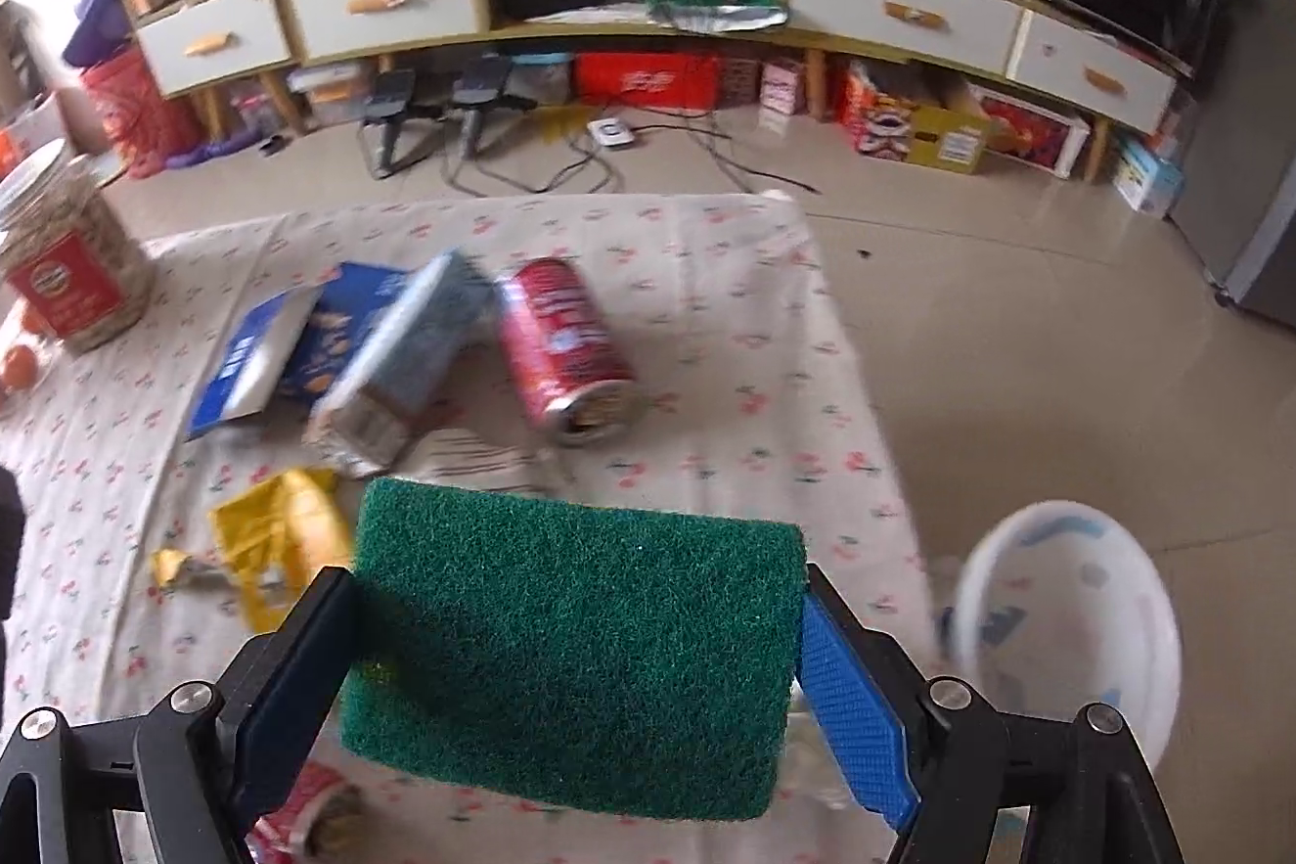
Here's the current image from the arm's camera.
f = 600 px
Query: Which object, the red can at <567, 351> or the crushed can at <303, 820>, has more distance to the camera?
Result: the red can
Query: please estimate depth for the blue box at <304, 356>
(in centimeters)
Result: around 30.7 centimeters
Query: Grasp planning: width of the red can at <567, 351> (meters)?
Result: around 0.050 meters
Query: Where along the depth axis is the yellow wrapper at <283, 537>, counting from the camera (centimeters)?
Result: around 26.0 centimeters
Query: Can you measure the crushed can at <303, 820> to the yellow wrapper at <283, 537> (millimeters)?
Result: around 137 millimeters
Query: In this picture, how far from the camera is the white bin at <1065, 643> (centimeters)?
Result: around 29.7 centimeters
